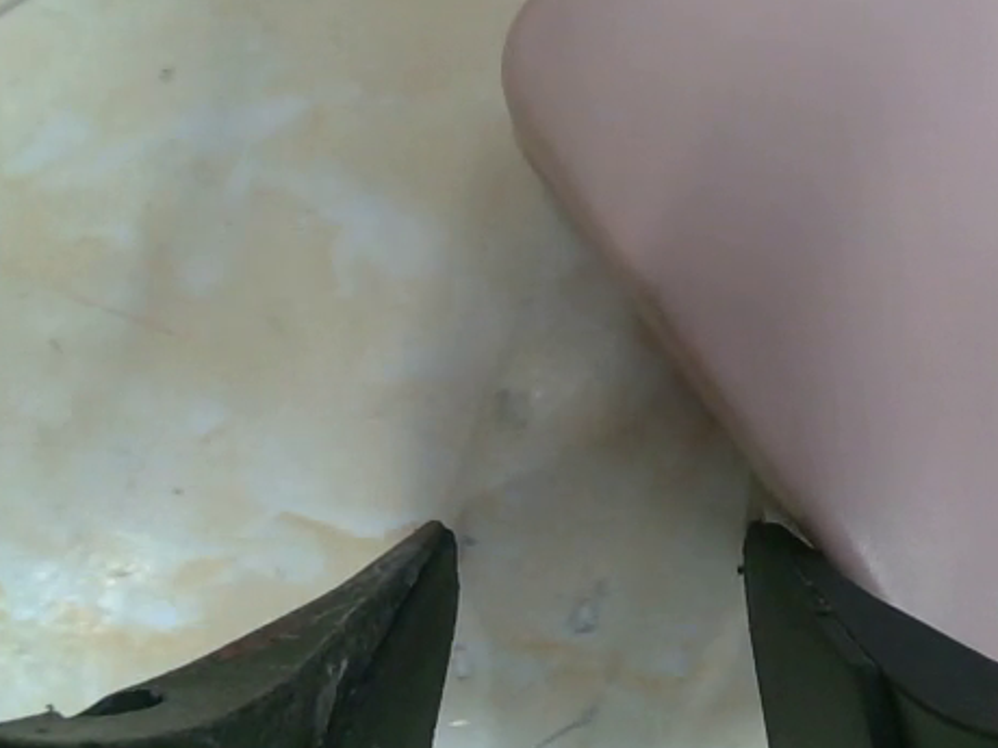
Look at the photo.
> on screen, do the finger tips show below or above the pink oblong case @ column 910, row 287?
below
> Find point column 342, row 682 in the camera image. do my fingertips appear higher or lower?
higher
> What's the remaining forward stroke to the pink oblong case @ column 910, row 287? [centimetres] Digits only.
1.2
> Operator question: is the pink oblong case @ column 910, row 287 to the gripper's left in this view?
no
